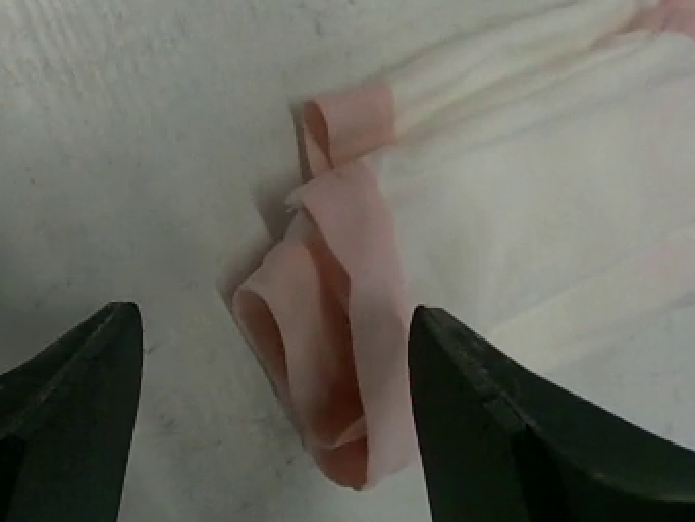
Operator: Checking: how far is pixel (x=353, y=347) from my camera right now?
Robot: approx. 0.168 meters
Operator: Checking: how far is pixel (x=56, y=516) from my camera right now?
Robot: approx. 0.096 meters
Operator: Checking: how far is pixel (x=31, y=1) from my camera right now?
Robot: approx. 0.139 meters
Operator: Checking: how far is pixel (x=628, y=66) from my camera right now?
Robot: approx. 0.193 meters
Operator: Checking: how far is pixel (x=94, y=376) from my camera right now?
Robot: approx. 0.112 meters
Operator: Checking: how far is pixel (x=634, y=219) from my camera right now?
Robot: approx. 0.202 meters
